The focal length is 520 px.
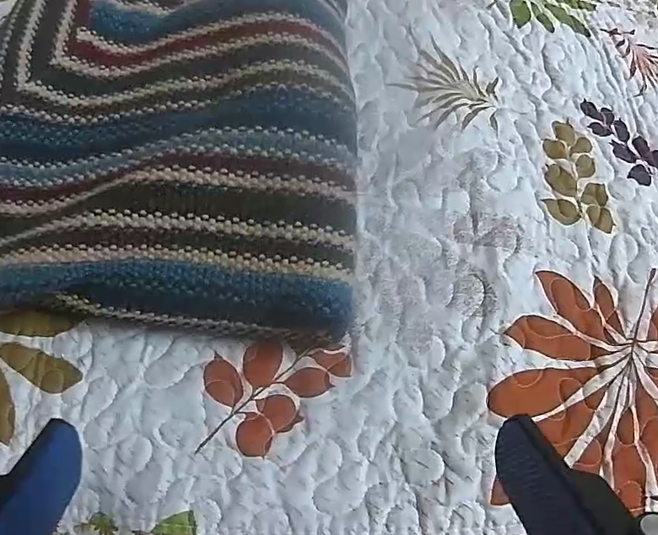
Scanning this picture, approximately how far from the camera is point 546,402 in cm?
25.8

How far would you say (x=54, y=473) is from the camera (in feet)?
0.316

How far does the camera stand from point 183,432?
0.813ft

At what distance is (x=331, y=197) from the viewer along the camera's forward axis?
0.831 ft

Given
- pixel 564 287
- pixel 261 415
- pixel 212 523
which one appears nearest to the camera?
pixel 212 523

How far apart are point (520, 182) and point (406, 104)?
0.316ft

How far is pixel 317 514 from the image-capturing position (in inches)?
9.09

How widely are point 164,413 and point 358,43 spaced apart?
11.88 inches

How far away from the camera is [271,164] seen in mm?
251

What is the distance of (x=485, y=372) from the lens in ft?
0.871

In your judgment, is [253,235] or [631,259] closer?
[253,235]

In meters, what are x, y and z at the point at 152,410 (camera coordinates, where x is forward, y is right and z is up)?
(0.251, -0.091, -0.075)

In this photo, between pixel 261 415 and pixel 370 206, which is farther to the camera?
pixel 370 206

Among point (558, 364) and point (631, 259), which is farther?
point (631, 259)

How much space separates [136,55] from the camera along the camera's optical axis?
29.4cm

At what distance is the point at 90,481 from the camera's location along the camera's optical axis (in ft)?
0.755

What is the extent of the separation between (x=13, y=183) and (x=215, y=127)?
11.8 cm

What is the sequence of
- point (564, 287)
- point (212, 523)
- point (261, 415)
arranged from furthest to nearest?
point (564, 287) → point (261, 415) → point (212, 523)

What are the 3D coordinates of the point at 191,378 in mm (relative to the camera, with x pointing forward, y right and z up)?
(263, -72, -59)

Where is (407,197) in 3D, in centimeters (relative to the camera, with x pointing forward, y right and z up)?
(31.5, 4.8, 4.3)

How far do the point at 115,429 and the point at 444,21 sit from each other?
0.389 m

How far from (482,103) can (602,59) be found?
6.24 inches

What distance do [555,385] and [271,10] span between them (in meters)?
0.274
